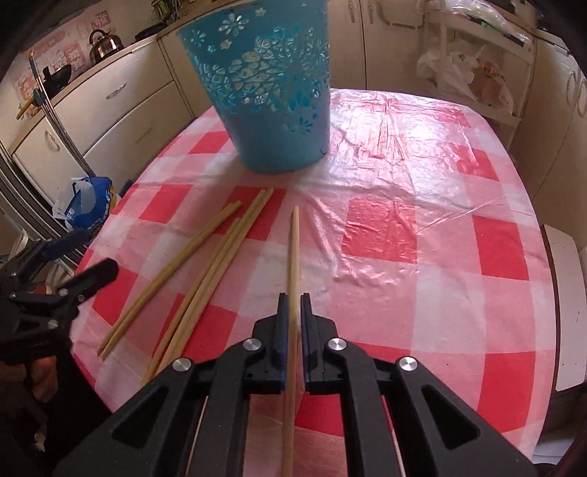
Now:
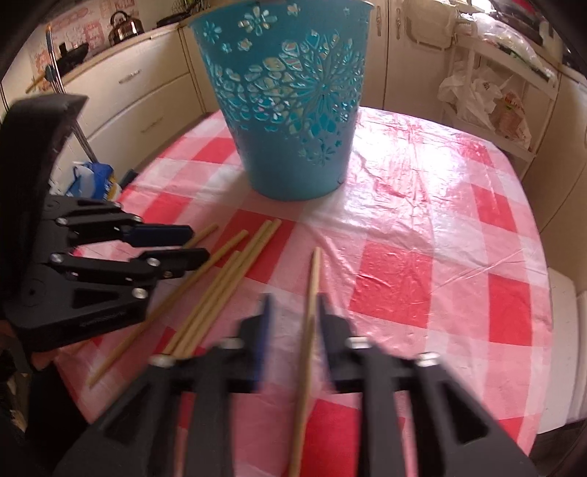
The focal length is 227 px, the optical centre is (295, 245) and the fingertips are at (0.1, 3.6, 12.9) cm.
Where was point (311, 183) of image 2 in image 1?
[297, 155]
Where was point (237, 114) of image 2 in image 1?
[226, 102]
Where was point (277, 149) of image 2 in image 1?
[263, 127]
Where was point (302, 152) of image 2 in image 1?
[284, 127]
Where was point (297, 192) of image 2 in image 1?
[285, 165]
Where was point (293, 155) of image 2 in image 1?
[277, 130]
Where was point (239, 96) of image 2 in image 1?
[226, 86]
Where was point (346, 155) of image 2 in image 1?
[326, 129]
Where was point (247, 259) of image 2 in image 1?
[246, 224]
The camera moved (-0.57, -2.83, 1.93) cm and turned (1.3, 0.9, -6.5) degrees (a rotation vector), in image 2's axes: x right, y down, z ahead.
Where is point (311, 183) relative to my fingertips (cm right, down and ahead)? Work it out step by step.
Match in image 1: (297, 155)
Lens distortion: too large to triangulate
Depth: about 17.8 cm
Right of the camera = (x - centre x) * depth / focal length = (311 - 295) * 17.8 / 227 = 1.3 cm
Down from the camera = (y - centre y) * depth / focal length = (183 - 245) * 17.8 / 227 = -4.9 cm
From the fingertips = (right, down, depth) - fingertips = (1.3, -4.9, 17.8) - (0.1, 3.6, 12.9) = (1.2, -8.5, 4.9) cm
Between the fingers? no
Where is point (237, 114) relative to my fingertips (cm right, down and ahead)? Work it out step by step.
Match in image 1: (226, 102)
Lens distortion: too large to triangulate
Depth: about 12.9 cm
Right of the camera: about -3.8 cm
Down from the camera: about -8.7 cm
From the fingertips = (right, down, depth) - fingertips = (-3.8, -8.7, 12.9) - (0.1, 3.6, 12.9) = (-3.9, -12.3, 0.0) cm
Between the fingers? no
